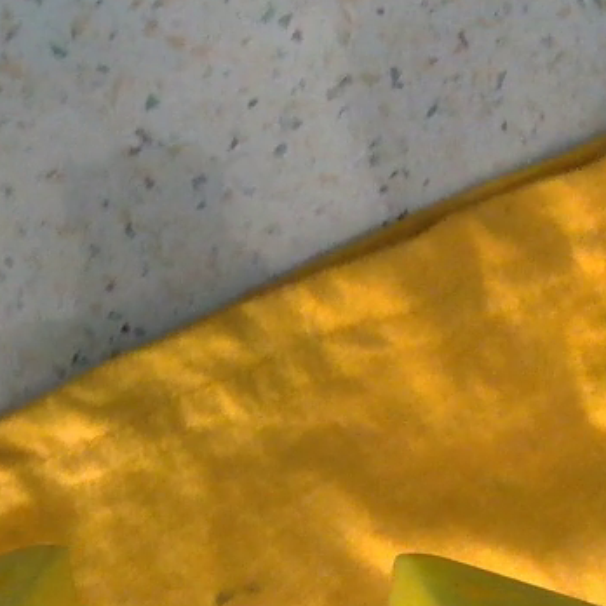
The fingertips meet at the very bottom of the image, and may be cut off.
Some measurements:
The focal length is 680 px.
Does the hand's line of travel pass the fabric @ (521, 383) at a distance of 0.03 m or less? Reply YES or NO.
NO

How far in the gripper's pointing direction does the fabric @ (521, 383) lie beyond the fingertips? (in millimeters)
The fabric @ (521, 383) is 49 mm ahead.

